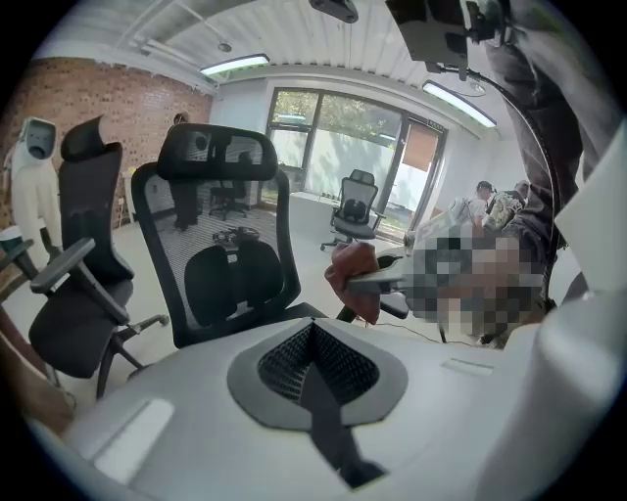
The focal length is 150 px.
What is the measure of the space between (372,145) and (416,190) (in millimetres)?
1271

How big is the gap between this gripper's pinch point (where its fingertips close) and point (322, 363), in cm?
3.6

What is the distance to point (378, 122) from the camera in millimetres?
2193

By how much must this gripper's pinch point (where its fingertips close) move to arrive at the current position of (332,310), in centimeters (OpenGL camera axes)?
(14.5, -45.4, -101.0)

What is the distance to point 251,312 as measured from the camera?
1.581ft

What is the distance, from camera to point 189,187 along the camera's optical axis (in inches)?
12.73

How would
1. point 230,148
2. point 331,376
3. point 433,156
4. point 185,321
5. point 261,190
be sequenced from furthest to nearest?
point 433,156 → point 261,190 → point 230,148 → point 185,321 → point 331,376

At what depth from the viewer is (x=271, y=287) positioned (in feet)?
1.692

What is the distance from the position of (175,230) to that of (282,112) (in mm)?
3400

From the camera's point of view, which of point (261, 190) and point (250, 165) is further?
point (261, 190)

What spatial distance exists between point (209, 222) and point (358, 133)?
312.4 cm

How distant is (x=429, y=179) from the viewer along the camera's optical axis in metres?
2.376

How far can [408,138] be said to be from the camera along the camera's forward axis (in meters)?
2.194

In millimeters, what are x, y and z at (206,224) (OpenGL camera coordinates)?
(-305, 65, -365)

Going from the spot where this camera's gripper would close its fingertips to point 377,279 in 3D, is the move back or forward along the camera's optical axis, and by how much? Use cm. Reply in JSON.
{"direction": "forward", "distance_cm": 9.8}

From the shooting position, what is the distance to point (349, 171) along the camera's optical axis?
8.782ft

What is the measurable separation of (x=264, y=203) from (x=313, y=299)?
930mm

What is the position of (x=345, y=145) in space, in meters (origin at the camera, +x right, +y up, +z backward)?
(0.615, 1.971, -2.489)

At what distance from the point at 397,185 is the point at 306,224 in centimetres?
202.6

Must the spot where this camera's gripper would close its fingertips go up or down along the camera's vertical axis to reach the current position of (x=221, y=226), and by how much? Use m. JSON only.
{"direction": "up", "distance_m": 0.115}

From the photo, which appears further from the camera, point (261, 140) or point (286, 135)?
point (286, 135)

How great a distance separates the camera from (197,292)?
333mm

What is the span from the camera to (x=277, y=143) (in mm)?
2631

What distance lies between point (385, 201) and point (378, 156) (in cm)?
90.4

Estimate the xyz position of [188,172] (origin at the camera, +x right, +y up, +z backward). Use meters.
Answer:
(-0.336, 0.201, -0.303)

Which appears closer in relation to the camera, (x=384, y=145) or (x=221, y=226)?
(x=221, y=226)

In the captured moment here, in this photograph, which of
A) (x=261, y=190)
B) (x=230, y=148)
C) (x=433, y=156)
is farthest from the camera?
(x=433, y=156)
